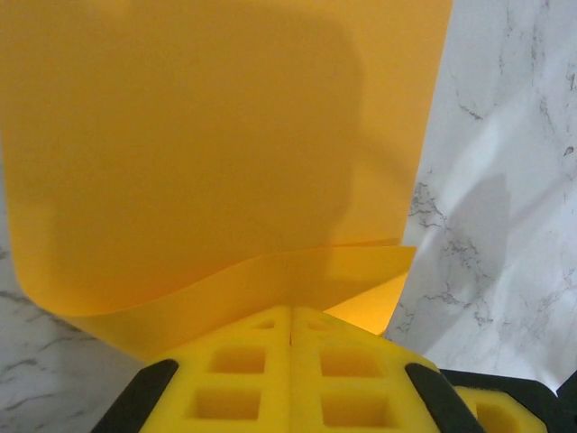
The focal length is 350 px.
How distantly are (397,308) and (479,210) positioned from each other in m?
0.058

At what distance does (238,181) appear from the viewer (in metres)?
0.073

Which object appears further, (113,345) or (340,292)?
(340,292)

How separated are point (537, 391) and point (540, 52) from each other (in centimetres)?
13.1

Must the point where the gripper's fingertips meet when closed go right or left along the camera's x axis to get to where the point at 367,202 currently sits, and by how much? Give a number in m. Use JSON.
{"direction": "right", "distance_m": 0.021}

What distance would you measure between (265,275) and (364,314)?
42 millimetres

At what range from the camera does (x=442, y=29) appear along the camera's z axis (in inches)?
3.98

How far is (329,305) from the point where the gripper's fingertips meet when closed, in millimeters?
12

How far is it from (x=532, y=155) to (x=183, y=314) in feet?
0.576

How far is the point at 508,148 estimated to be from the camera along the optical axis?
0.150 m

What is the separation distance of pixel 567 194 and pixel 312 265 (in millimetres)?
215

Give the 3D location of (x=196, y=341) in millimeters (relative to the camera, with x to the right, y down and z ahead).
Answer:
(-18, 25, 71)

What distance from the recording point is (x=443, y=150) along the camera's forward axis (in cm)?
11.9

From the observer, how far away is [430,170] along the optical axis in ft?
0.384

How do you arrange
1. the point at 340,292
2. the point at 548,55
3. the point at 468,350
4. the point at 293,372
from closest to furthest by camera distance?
the point at 293,372 → the point at 340,292 → the point at 548,55 → the point at 468,350

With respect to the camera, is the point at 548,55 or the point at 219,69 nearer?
the point at 219,69

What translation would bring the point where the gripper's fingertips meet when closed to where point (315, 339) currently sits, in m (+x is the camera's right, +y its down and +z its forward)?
(0.005, -0.004, -0.024)

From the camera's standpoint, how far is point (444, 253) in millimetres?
138

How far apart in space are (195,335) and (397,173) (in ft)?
0.233

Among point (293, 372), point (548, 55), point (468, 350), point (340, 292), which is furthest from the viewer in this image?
point (468, 350)

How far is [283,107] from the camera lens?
0.246ft

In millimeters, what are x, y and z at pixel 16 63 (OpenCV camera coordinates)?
(-37, -21, 48)

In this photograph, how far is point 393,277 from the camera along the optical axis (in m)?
0.112

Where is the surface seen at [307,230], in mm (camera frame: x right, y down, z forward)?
(5, 4, 88)

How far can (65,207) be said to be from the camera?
5.6cm

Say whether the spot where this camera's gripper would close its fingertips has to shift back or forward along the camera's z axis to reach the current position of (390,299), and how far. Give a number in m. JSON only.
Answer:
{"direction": "forward", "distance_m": 0.019}
